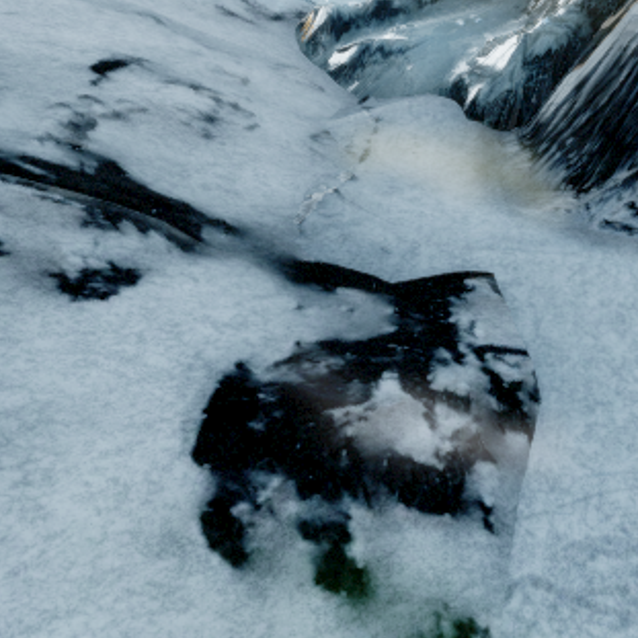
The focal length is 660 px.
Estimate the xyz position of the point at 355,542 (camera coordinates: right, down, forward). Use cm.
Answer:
(19, 100, 307)

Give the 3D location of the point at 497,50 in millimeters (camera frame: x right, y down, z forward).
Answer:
(2225, -3355, 7699)

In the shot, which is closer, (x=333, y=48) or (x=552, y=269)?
(x=552, y=269)

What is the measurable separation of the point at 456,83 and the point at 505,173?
6.30ft

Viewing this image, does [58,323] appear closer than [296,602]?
No

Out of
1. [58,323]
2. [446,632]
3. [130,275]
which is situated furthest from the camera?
[130,275]

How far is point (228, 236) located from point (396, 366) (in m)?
1.83

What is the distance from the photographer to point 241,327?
4.05 metres

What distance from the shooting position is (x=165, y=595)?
9.30 feet

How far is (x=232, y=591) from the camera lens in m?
2.87

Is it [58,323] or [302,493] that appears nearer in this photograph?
[302,493]

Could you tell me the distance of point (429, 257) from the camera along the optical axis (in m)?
5.10

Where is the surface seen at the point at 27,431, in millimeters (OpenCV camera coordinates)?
(-1231, 478, 3221)

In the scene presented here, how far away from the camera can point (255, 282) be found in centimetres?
447

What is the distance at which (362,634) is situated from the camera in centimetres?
280

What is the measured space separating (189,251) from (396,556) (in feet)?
8.07

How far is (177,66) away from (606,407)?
246 inches

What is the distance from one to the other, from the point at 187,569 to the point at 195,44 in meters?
7.54

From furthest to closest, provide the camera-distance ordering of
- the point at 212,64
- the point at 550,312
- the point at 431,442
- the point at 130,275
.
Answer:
1. the point at 212,64
2. the point at 550,312
3. the point at 130,275
4. the point at 431,442

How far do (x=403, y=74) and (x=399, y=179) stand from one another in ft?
9.21

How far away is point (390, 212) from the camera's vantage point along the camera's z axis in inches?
232

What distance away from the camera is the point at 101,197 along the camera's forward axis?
4.70m

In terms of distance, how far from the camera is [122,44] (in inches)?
311
